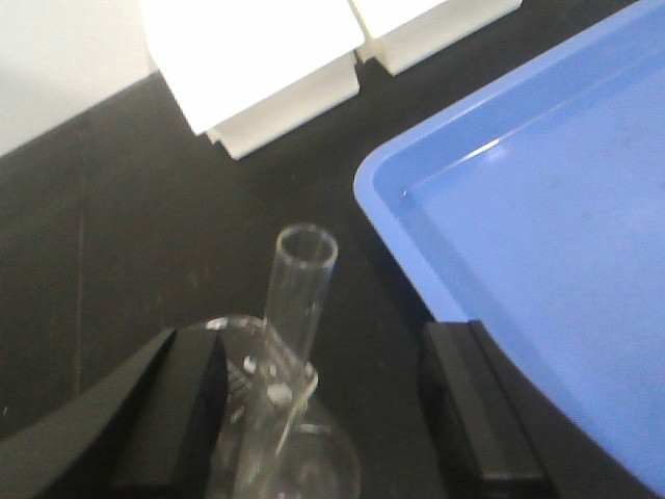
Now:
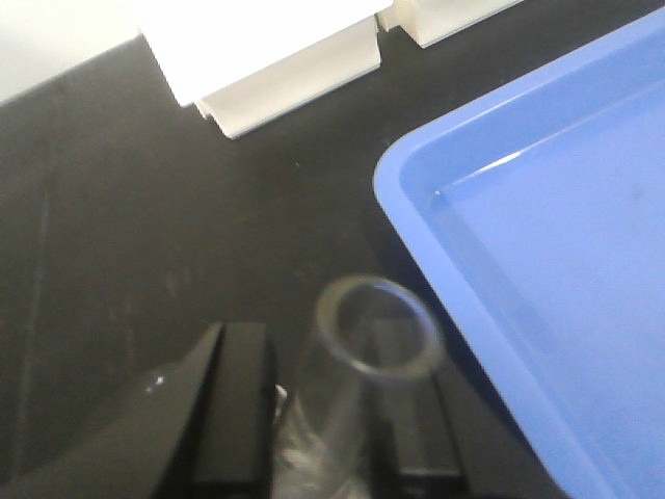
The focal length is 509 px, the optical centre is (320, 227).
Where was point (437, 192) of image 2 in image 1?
[405, 192]
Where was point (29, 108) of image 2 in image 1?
[58, 142]
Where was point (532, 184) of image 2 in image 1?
[479, 181]
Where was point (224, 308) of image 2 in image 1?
[239, 294]
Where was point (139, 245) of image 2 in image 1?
[165, 251]
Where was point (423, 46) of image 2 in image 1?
[393, 74]
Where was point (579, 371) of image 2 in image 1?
[509, 318]
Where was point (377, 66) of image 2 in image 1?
[356, 92]
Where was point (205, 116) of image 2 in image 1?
[214, 142]
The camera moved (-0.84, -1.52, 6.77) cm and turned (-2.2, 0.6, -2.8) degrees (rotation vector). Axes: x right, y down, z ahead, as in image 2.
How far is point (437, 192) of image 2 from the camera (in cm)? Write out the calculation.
In image 1: (405, 192)
Lens distortion: small
Corrected for the turn = (405, 192) rotated by (2.2, -0.6, 2.8) degrees = (402, 176)
Parallax in x = 402 - 437 = -35 px
Pixels from centre = 402 - 320 = 82 px
Depth = (focal length * move right - pixels from centre * move ahead) / parallax = (509 * (-0.84) - 82 * 6.77) / (-35) = (-427.56 - 555.14) / (-35) = -982.7 / (-35) = 28.1 cm
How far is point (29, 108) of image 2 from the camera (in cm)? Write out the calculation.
In image 1: (58, 142)
Lens distortion: small
Corrected for the turn = (58, 142) rotated by (2.2, -0.6, 2.8) degrees = (54, 108)
Parallax in x = 54 - 29 = 25 px
Pixels from centre = 54 - 320 = -266 px
Depth = (focal length * move right - pixels from centre * move ahead) / parallax = (509 * (-0.84) - (-266) * 6.77) / 25 = (-427.56 - (-1800.82)) / 25 = 1373.26 / 25 = 54.9 cm
